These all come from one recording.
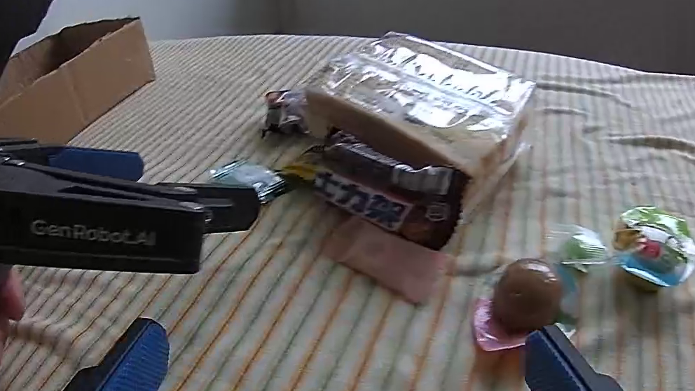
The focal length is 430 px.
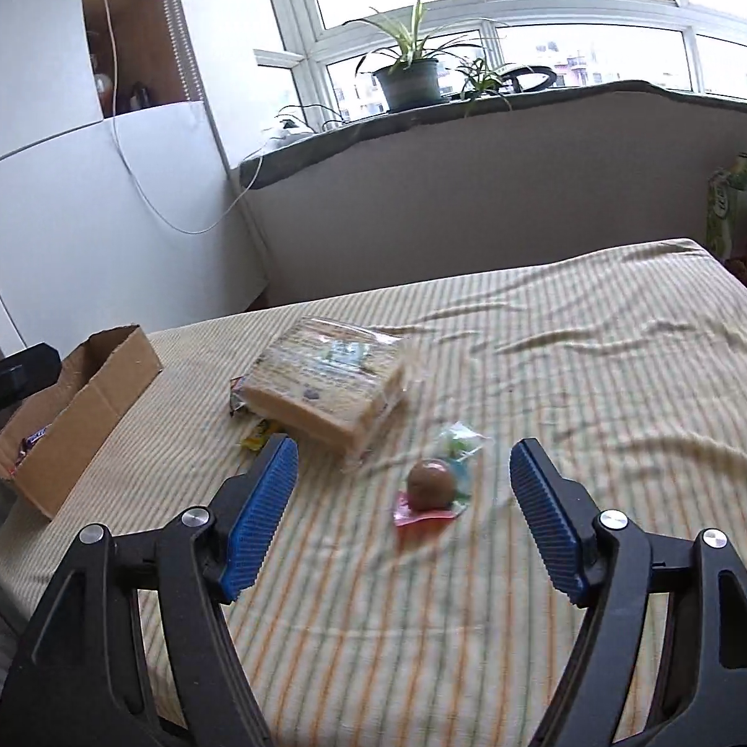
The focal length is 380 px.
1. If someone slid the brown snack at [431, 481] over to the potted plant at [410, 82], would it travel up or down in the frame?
Up.
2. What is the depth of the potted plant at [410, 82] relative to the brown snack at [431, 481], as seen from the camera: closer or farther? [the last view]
Farther.
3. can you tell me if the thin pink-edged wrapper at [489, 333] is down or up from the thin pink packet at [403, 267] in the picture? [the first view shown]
Down.
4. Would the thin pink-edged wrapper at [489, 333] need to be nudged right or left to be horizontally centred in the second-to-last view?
Left.
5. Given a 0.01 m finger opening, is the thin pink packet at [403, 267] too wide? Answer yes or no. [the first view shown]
Yes.
